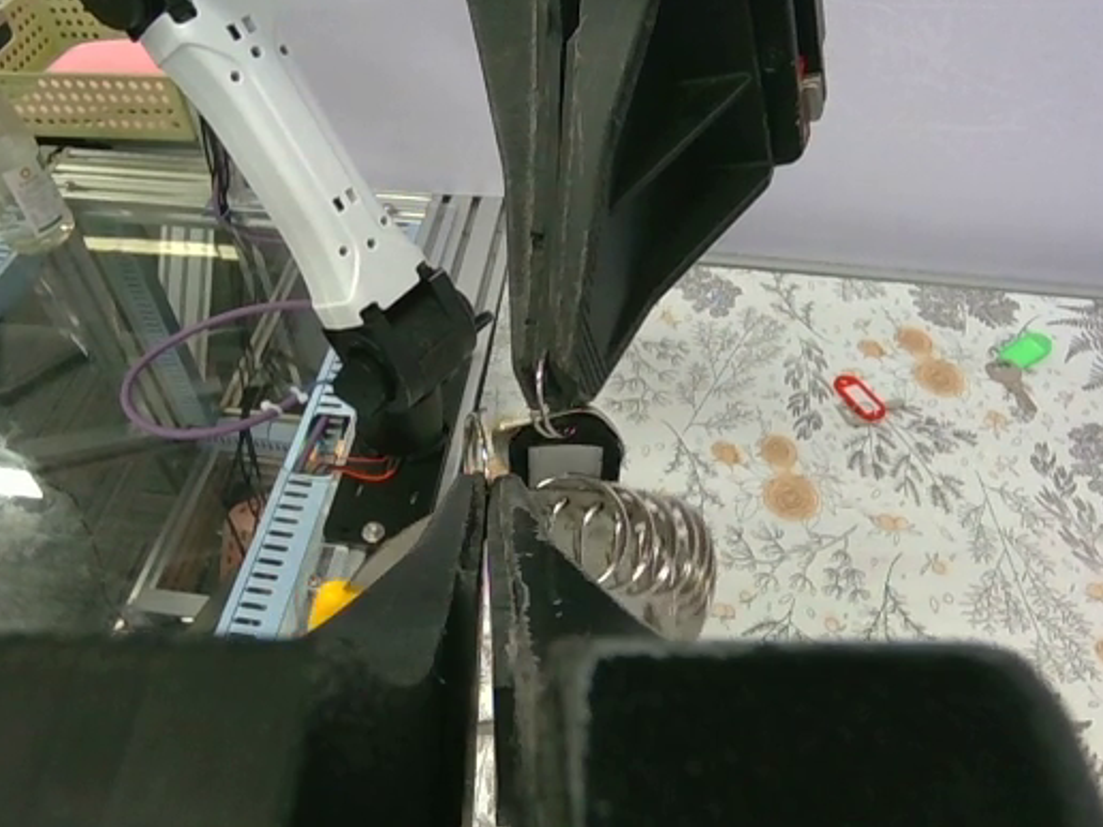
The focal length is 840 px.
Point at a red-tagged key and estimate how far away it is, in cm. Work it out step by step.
Pixel: (856, 392)
Endpoints: (839, 377), (881, 419)
Size in the image = √((881 - 839)² + (419 - 377)²) = 59 px
Real size ≈ 4.6 cm
Depth = focal length × real size / size in the image = 840 × 4.6 / 59 = 65.5 cm
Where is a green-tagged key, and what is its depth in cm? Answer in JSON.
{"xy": [1031, 345], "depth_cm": 67.6}
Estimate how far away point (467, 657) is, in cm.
7.1
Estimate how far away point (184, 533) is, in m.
0.582
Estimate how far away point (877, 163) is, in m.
0.731
